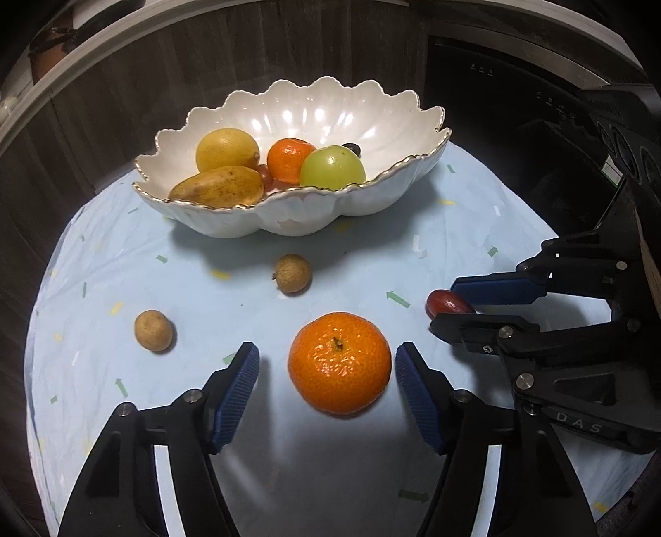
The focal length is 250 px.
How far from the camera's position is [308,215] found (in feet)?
0.413

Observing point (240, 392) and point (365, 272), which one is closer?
point (240, 392)

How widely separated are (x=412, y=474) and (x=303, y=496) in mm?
53

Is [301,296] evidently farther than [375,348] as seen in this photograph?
Yes

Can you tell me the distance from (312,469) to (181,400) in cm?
7.0

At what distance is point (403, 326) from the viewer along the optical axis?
139 millimetres

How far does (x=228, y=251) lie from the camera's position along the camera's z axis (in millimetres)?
179

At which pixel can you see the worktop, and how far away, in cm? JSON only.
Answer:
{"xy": [351, 475], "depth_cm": 9.4}

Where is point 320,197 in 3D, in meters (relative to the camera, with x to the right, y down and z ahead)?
(-0.003, -0.038, 0.112)

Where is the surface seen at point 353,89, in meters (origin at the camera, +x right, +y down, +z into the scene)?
(0.032, -0.242, 0.253)

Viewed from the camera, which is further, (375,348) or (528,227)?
(528,227)

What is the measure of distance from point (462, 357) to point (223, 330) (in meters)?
0.141

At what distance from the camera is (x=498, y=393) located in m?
0.109

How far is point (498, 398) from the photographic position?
0.108 meters

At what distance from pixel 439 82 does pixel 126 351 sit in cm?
82.3

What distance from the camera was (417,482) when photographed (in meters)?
0.088

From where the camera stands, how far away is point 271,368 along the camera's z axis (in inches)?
5.10

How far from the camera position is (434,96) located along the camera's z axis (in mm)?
533
